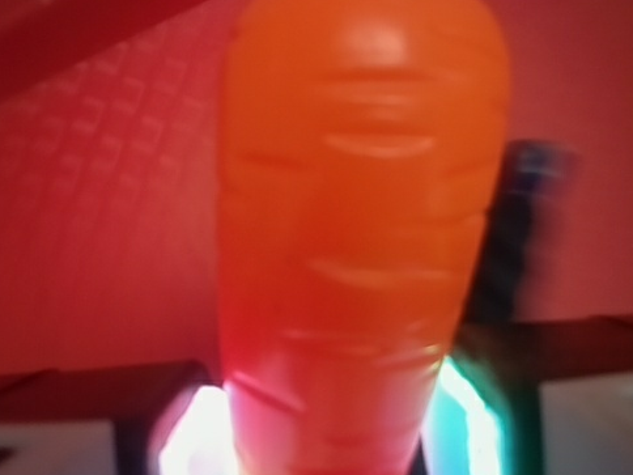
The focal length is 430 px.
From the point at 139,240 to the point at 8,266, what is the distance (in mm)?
38

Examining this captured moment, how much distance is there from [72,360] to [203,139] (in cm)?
7.0

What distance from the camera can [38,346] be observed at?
0.115 metres

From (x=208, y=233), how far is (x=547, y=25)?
11.4 centimetres

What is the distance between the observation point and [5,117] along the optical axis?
4.54 inches

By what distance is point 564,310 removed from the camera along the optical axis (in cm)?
11.9

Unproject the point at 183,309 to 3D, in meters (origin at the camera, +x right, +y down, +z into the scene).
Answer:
(-0.036, 0.019, 0.116)

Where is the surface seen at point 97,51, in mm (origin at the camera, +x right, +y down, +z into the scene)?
(-60, -51, 116)

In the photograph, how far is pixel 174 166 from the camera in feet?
0.384

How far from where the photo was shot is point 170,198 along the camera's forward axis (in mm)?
117

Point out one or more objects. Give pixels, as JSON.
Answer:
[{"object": "orange ridged carrot", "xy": [364, 219]}]

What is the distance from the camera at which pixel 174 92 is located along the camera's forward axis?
0.384 ft

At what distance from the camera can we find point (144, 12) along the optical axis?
11.6cm

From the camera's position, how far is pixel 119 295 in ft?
0.380

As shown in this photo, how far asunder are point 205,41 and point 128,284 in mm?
69
